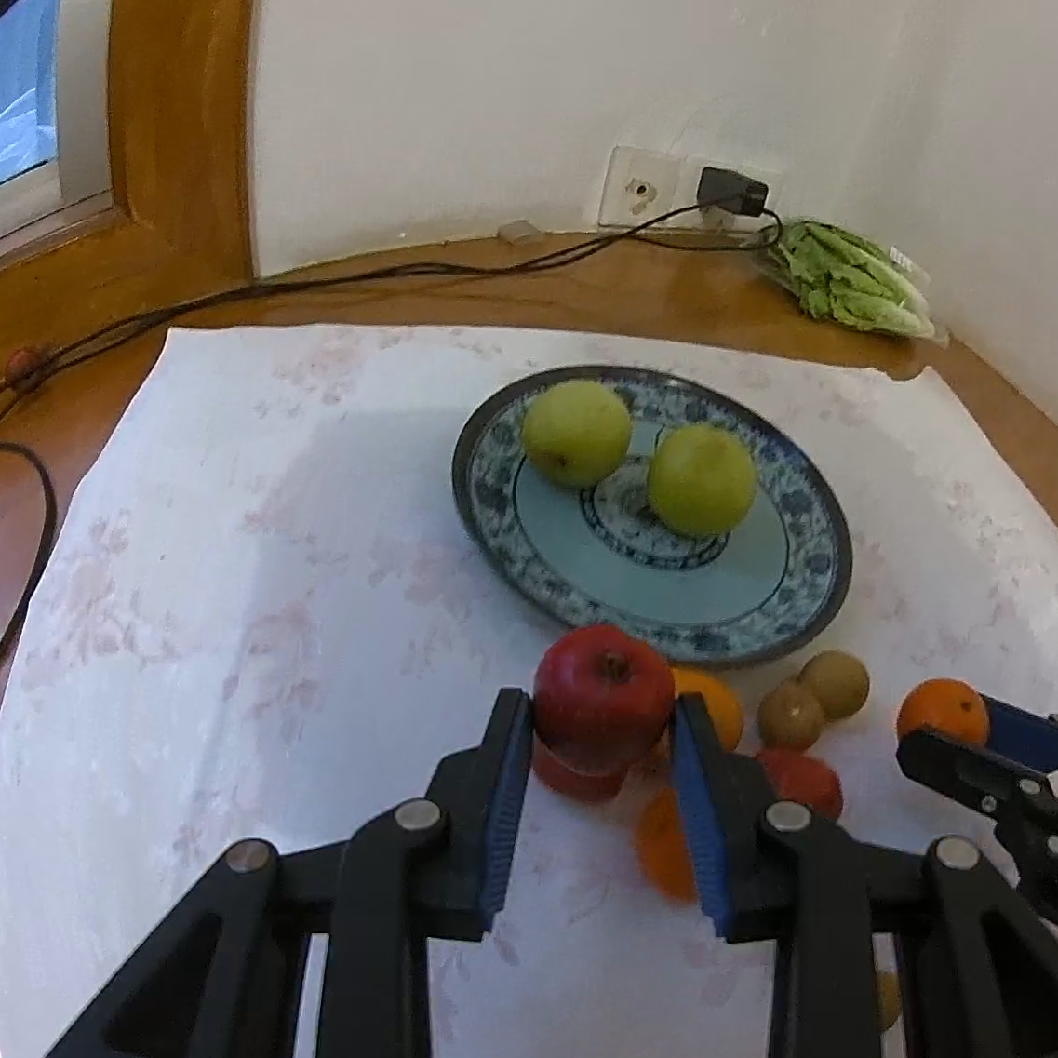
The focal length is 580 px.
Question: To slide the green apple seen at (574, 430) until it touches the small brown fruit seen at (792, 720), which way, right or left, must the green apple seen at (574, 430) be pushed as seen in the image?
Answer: Right

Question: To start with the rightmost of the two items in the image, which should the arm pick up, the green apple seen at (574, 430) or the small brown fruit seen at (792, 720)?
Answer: The small brown fruit

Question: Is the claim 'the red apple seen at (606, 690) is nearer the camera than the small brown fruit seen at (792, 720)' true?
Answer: Yes

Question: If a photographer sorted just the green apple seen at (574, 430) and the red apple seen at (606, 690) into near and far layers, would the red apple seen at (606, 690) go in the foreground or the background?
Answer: The foreground

